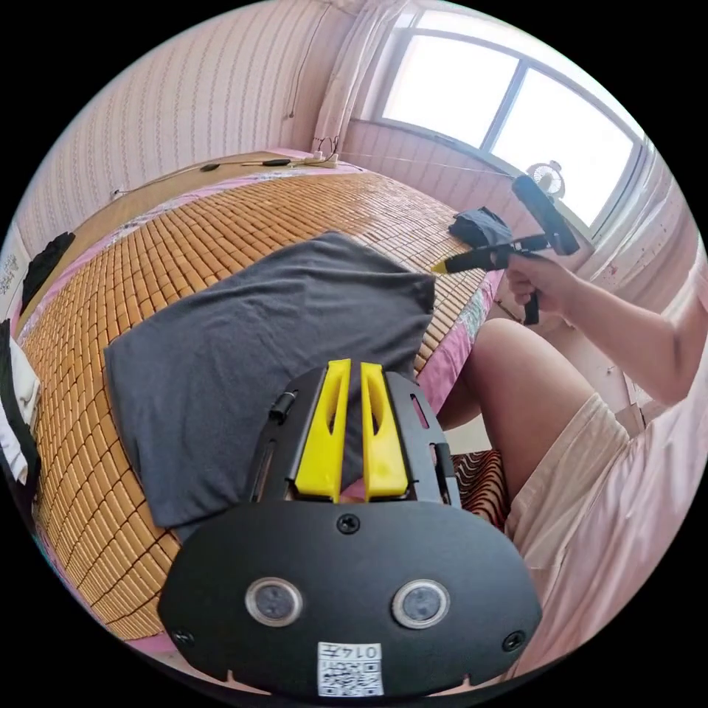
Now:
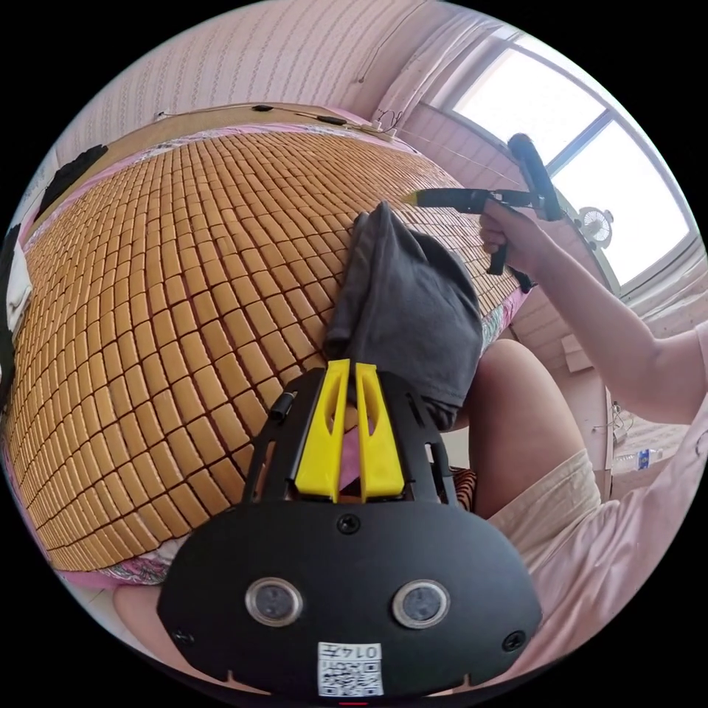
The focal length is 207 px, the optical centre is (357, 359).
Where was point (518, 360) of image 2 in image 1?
[510, 334]
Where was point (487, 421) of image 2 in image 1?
[494, 399]
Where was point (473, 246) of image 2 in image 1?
[438, 243]
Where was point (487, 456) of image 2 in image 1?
[504, 432]
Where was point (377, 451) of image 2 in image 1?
moved
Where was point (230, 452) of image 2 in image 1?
hidden
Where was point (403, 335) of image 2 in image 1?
[393, 347]
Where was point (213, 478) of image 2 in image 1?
hidden
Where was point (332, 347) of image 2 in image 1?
hidden
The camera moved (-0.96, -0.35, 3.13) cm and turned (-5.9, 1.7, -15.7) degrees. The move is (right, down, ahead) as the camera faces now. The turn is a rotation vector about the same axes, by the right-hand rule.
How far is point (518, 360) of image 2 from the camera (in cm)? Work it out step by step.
Match in image 1: (510, 334)
Lens distortion: too large to triangulate
Depth ~ 34.8 cm
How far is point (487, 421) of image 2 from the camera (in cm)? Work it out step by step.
Match in image 1: (494, 399)
Lens distortion: too large to triangulate
Depth ~ 32.2 cm
